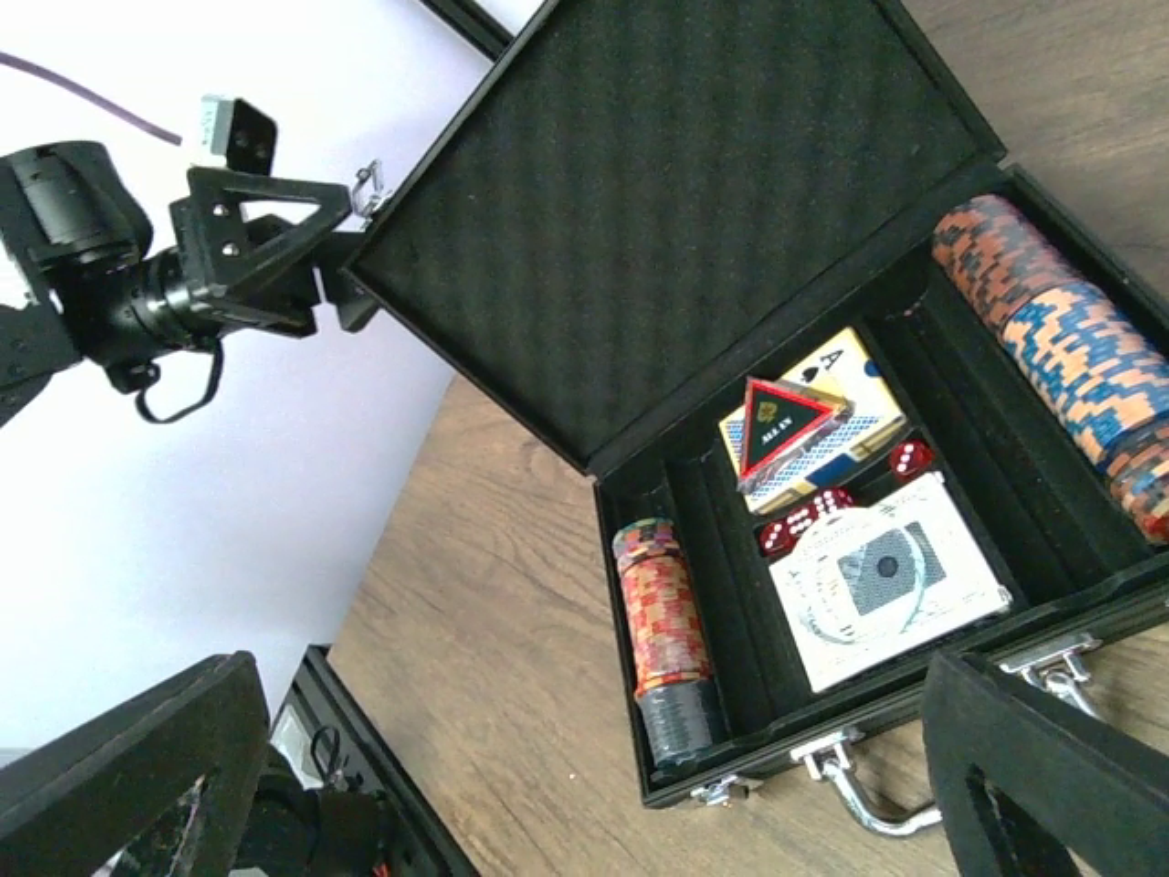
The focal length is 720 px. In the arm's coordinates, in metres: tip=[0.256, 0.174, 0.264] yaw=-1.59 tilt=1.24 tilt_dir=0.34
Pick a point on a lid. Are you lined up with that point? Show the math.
Lid: at (663, 163)
Spot straight below the gripper: (1138, 865)
Offset right in the picture ≈ -0.053 m
Offset up in the picture ≈ 0.304 m
Picture right, in the arm's axes = (cos(yaw), sin(yaw)) = (cos(-1.59), sin(-1.59)) = (-0.019, -1.000)
Picture up, in the arm's axes = (-sin(yaw), cos(yaw)) = (1.000, -0.019)
Move = offset right · picture right + offset up · picture up = -0.053 · (-0.019, -1.000) + 0.304 · (1.000, -0.019) = (0.305, 0.047) m
Goal = tip + move = (0.256, 0.174) + (0.305, 0.047) = (0.561, 0.221) m
Length of the move = √(0.305² + 0.047²) = 0.309 m
Lined up (within 0.02 m)? 0.309 ≥ 0.02, so no
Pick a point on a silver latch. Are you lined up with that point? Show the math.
Silver latch: at (727, 790)
Spot straight below the gripper: (1138, 865)
Offset right in the picture ≈ -0.139 m
Offset up in the picture ≈ 0.036 m
Picture right, in the arm's axes = (cos(yaw), sin(yaw)) = (cos(-1.59), sin(-1.59)) = (-0.019, -1.000)
Picture up, in the arm's axes = (-sin(yaw), cos(yaw)) = (1.000, -0.019)
Move = offset right · picture right + offset up · picture up = -0.139 · (-0.019, -1.000) + 0.036 · (1.000, -0.019) = (0.039, 0.138) m
Goal = tip + move = (0.256, 0.174) + (0.039, 0.138) = (0.295, 0.312) m
Length of the move = √(0.039² + 0.138²) = 0.143 m
Lined up (within 0.02 m)? 0.143 ≥ 0.02, so no
